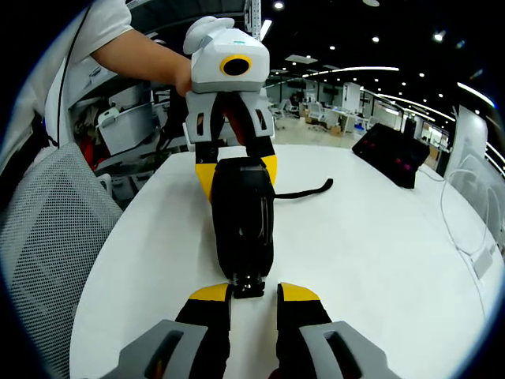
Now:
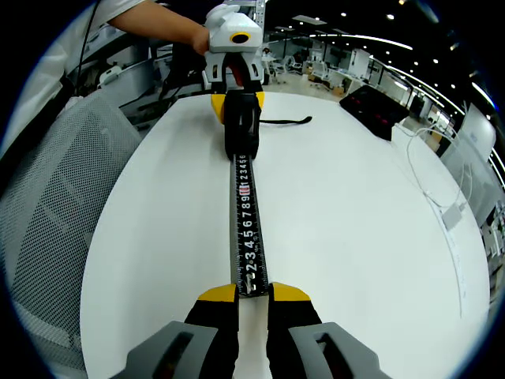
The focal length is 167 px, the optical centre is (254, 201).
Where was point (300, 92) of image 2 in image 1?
[300, 138]
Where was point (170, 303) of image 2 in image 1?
out of view
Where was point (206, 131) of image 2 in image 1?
[197, 208]
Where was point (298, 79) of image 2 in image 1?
[296, 123]
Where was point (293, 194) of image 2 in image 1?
hidden
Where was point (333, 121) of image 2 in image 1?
[353, 177]
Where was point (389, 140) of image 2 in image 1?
[412, 187]
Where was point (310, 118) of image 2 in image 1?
[331, 180]
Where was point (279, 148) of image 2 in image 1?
[299, 240]
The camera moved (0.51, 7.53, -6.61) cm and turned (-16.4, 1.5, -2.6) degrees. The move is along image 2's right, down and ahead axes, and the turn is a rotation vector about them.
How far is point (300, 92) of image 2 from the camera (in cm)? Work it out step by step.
In image 1: (300, 138)
Lens distortion: too large to triangulate
Estimated depth ~ 274.8 cm
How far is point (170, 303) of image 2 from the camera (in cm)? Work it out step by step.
In image 1: out of view, so can't triangulate
Estimated depth ~ 11.1 cm
